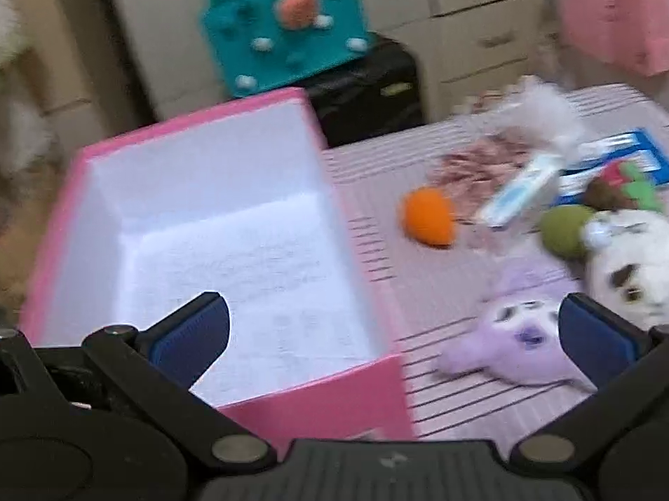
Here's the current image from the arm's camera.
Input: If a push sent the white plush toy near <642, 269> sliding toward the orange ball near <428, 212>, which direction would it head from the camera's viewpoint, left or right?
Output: left
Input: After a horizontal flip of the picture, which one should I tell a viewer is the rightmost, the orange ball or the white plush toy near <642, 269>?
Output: the orange ball
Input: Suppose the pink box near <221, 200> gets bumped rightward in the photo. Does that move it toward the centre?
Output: yes
